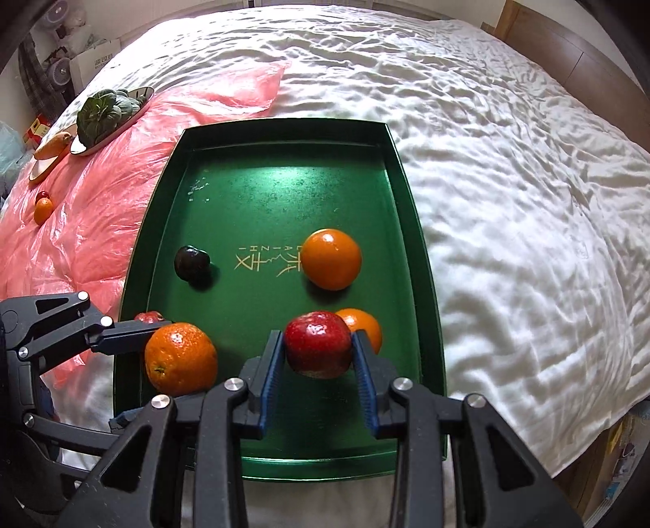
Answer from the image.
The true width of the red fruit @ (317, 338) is 3cm.
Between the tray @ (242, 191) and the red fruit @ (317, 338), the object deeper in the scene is the tray.
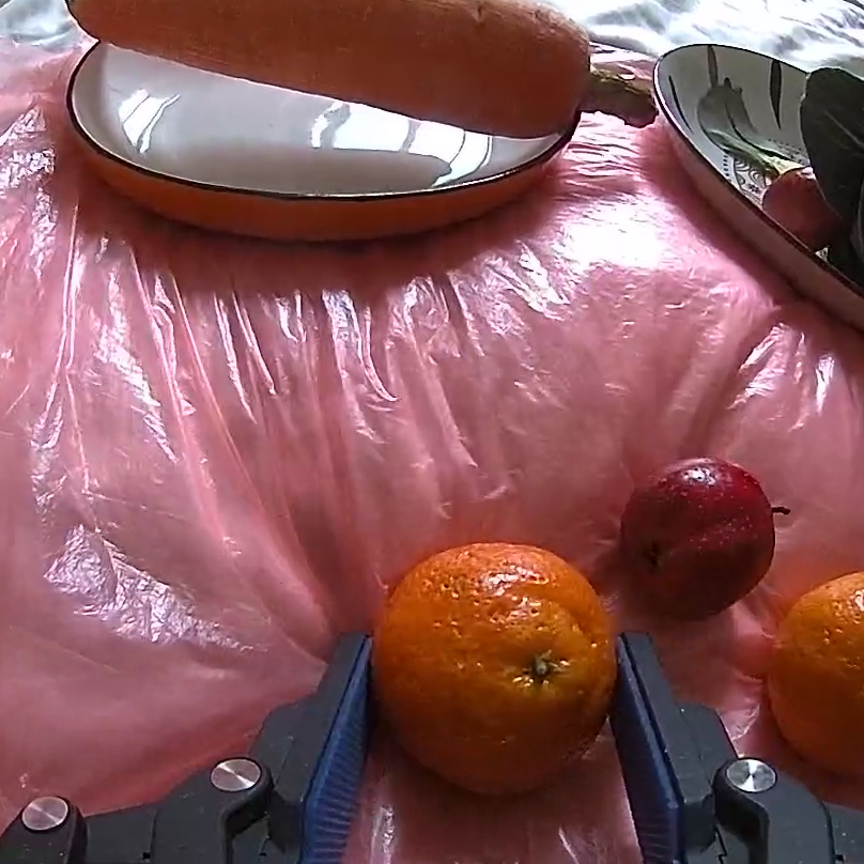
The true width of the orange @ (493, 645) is 4cm.
